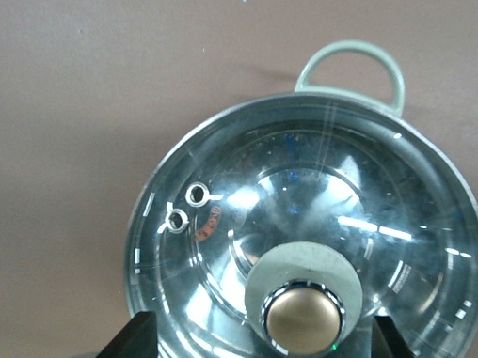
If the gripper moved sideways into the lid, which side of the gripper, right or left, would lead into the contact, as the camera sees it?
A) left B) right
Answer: B)
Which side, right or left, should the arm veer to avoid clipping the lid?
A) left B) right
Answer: A)
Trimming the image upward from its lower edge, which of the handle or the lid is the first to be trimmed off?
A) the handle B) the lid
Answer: B)
